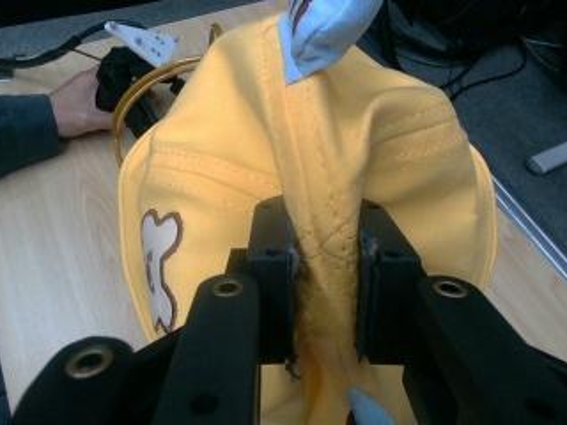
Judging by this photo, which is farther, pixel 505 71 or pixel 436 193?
pixel 505 71

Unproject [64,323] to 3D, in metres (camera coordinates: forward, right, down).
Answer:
(0.391, -0.225, 0.114)

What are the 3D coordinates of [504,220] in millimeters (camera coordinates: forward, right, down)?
(513, 292, 11)

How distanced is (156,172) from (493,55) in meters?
1.936

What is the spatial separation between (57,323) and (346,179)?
16.01 inches

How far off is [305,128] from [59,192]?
46.4 centimetres

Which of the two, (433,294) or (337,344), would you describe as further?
(337,344)

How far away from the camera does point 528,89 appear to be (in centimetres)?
159.1

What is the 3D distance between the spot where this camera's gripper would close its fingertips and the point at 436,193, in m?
0.052

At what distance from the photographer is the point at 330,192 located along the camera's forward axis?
90mm

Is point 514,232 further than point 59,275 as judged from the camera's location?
Yes

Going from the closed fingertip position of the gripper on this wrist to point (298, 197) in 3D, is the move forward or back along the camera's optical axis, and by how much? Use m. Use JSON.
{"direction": "back", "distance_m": 0.022}

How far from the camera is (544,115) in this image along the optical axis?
4.993 ft

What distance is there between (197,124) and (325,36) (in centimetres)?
5.2

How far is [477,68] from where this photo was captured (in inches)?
63.75

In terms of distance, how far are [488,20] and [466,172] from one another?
1633 mm

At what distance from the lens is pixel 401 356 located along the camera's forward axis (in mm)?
83

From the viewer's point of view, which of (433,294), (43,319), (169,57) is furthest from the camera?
(169,57)

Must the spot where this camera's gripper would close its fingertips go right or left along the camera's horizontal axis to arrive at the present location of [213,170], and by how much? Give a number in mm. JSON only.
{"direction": "left", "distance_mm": 28}

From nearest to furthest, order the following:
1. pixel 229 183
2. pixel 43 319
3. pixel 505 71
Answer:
pixel 229 183 < pixel 43 319 < pixel 505 71

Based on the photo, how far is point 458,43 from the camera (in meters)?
1.644

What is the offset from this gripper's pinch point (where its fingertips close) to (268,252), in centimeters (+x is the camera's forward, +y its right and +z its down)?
(-3.4, -1.0, 0.2)

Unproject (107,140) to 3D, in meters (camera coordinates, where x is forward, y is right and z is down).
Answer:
(0.505, -0.234, -0.095)

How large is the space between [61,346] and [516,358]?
1.406 ft

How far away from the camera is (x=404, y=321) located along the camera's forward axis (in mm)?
81

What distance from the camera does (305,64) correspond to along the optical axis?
89 millimetres

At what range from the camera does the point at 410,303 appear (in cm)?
8.0
